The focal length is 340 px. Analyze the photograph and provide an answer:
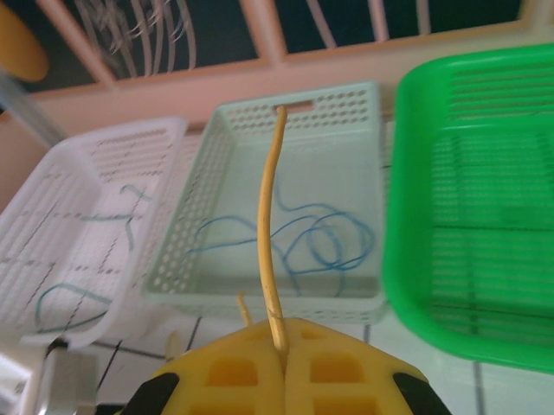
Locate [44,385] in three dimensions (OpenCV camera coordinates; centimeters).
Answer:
(-11.2, 8.4, 16.3)

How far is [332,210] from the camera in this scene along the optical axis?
45.9 cm

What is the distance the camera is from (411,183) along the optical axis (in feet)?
1.212

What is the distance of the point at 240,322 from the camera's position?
15.81 inches

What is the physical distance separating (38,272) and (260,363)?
0.584m

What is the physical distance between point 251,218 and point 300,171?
105 millimetres

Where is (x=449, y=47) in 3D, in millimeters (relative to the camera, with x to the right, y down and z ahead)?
(236, -224, 462)

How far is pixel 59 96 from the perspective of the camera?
0.726 metres

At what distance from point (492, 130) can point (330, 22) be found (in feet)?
0.886

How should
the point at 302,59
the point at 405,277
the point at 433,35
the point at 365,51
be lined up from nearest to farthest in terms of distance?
the point at 405,277 → the point at 433,35 → the point at 365,51 → the point at 302,59

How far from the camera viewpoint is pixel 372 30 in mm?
471

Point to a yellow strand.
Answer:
(267,234)

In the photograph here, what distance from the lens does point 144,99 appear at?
2.211ft

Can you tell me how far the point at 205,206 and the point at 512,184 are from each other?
397 millimetres

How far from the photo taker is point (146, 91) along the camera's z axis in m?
0.656

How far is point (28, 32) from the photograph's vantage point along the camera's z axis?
61.3 cm

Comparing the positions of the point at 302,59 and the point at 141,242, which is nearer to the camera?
the point at 141,242

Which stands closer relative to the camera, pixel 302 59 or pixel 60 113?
pixel 302 59
